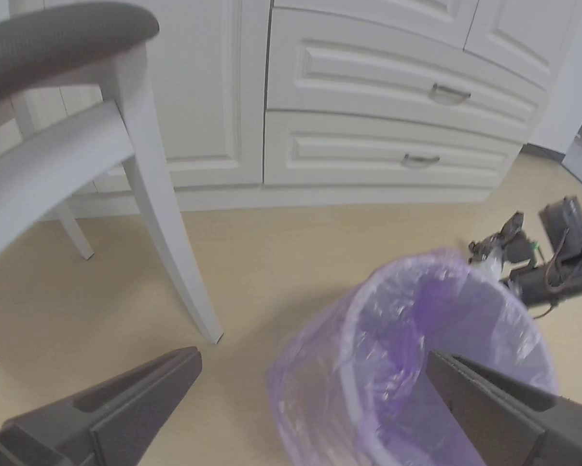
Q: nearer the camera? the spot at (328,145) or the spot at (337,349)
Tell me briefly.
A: Pretty sure it's the spot at (337,349).
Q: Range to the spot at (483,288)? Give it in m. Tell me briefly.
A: About 0.230m from the camera.
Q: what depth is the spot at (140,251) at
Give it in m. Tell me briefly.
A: About 0.519m from the camera.
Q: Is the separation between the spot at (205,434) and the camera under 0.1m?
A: No
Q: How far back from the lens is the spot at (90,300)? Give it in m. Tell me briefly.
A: I'd say 0.422m.
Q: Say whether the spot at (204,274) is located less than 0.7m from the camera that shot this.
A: Yes
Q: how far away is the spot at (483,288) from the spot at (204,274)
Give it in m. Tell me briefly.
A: ~0.475m
